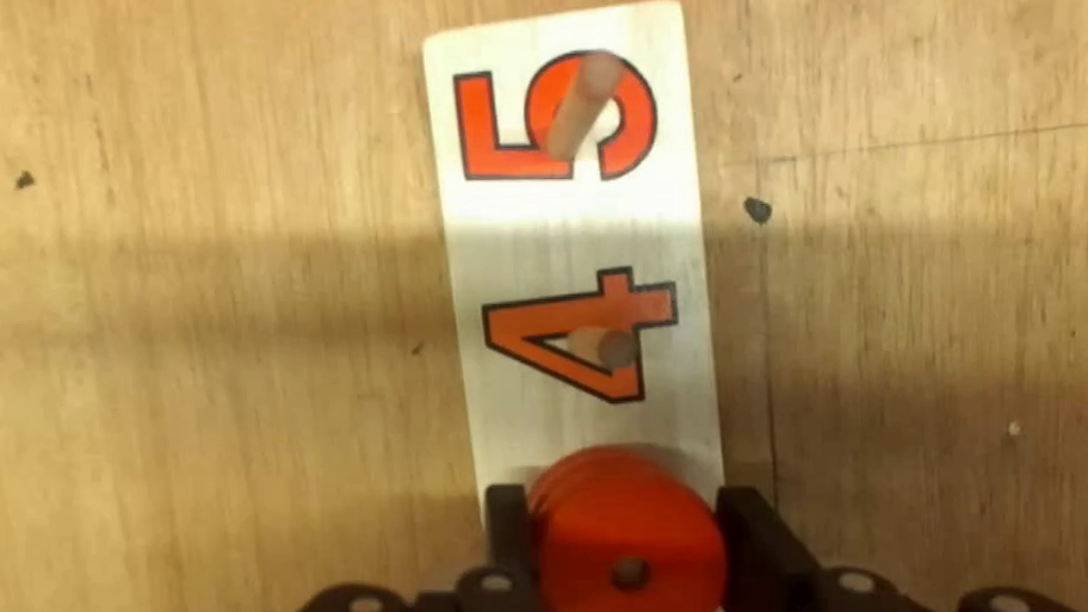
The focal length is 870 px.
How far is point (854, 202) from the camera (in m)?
0.192
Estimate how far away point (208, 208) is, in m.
0.195
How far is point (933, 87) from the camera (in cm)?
18.9
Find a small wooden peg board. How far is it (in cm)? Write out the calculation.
Position in the image: (576, 258)
Edges: (451, 273), (702, 247)
Size in pixels = √((702 - 451)² + (273 - 247)²) = 252 px
Real size ≈ 5.6 cm
Distance = focal length × real size / size in pixels = 870 × 5.6 / 252 = 19.3 cm
